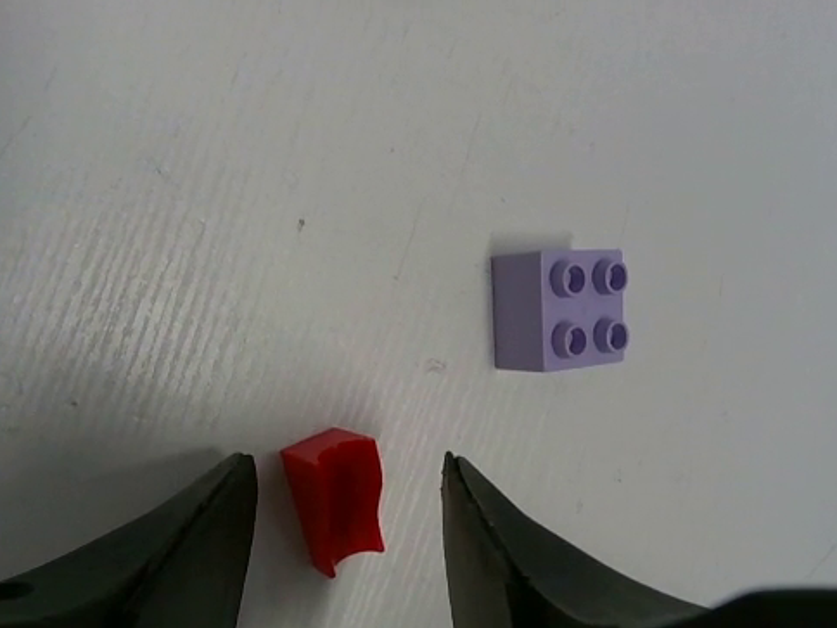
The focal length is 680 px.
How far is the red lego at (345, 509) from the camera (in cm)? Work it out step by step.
Real size ~ 3.0 cm
Opposite edges: (324, 433), (357, 551)
Size in the image = sqrt((357 - 324)**2 + (551 - 433)**2) = 123 px
Depth = focal length * real size / size in the image = 680 * 3.0 / 123 = 16.6 cm
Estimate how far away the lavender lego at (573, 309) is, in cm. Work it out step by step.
Real size ~ 3.5 cm
Opposite edges: (493, 312), (620, 308)
Size in the image = sqrt((620 - 493)**2 + (312 - 308)**2) = 127 px
Depth = focal length * real size / size in the image = 680 * 3.5 / 127 = 18.7 cm
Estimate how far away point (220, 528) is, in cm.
11.5
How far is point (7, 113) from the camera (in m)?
0.124
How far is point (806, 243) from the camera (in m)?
0.269
